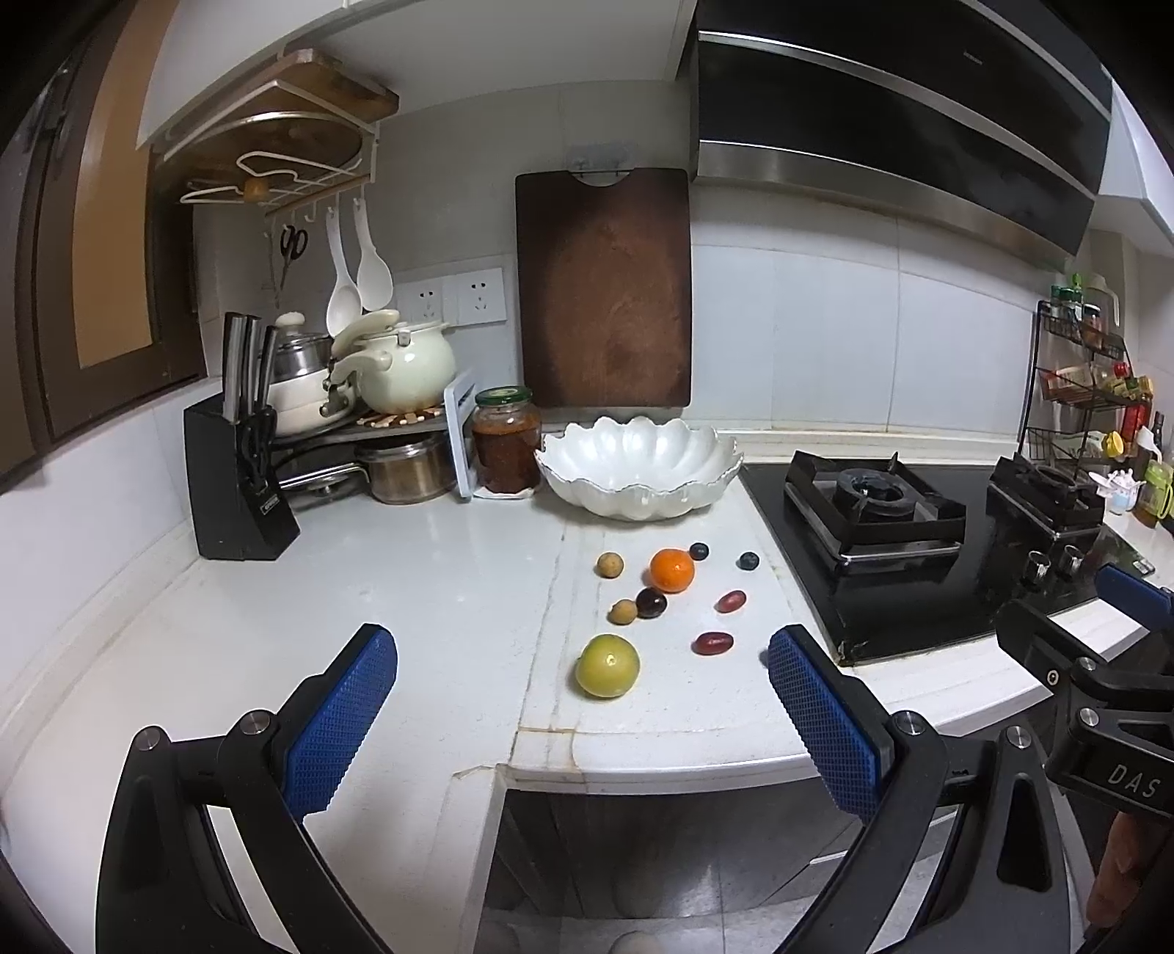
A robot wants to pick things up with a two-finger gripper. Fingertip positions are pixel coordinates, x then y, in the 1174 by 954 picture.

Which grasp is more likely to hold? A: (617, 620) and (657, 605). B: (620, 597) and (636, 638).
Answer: B

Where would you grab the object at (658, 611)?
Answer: [[630, 590], [648, 637]]

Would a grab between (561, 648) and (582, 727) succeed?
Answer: No

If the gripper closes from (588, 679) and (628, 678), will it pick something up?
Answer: No

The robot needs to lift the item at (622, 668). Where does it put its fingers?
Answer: [[564, 680], [652, 677]]

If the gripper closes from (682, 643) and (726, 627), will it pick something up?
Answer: No

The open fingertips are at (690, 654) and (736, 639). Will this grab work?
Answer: Yes

